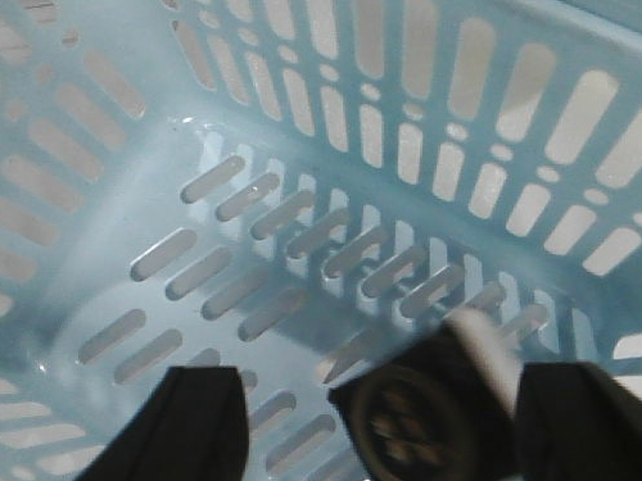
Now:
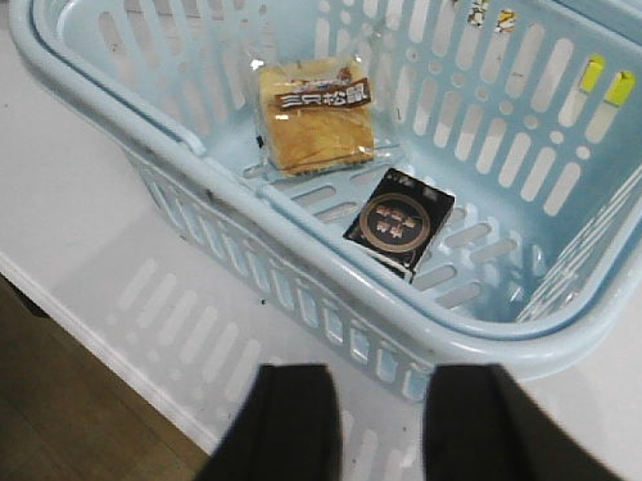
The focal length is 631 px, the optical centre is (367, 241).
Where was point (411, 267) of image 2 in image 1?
hidden
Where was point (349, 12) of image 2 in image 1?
[213, 10]
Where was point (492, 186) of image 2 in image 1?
[497, 233]
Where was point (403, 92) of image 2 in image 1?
[335, 118]
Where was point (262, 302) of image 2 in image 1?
hidden
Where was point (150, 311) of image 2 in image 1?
out of view
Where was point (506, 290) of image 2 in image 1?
hidden
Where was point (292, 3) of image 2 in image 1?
[118, 7]
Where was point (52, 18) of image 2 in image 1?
out of view
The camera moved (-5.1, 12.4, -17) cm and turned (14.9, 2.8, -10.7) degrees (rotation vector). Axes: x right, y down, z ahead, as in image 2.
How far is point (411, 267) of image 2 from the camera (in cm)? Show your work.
Match in image 1: hidden, so can't triangulate
Estimated depth ≈ 41.5 cm
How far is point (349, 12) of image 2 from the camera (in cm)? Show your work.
Match in image 1: (213, 10)
Lens distortion: small
Corrected for the turn = (213, 10) rotated by (-14.9, -2.8, 10.7) degrees = (219, 156)
Shift in y = 156 - 12 = 144 px
Pixels from centre = 156 - 241 = -85 px
Depth = (focal length * move down - pixels from centre * move ahead) / shift = (631 * 12.4 - (-85) * (-17)) / 144 = (7824.4 - 1445) / 144 = 6379.4 / 144 = 44.3 cm
